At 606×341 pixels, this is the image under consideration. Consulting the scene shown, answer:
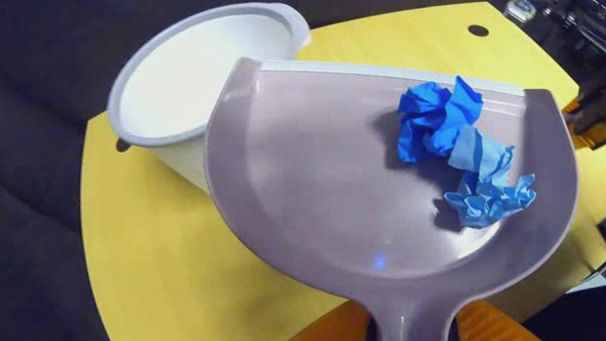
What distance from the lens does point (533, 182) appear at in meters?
0.137

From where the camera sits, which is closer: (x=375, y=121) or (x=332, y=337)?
(x=332, y=337)

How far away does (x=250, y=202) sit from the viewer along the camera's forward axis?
155 millimetres

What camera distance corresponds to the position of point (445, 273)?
13.4 centimetres

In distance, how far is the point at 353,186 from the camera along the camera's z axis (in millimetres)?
161

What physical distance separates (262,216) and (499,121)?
0.145 metres

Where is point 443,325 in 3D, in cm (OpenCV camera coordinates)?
(4.5, 6.3, 9.2)

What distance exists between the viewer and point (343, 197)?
0.526ft

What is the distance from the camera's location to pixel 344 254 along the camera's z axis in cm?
15.0

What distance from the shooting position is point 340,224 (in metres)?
0.156

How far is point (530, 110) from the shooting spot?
0.493 ft

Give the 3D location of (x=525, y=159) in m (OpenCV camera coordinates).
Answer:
(0.124, -0.008, 0.146)

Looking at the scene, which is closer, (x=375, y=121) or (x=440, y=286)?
(x=440, y=286)

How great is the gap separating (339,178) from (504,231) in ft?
0.308

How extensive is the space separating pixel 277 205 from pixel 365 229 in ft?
0.153

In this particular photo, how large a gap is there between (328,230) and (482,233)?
8.1 cm
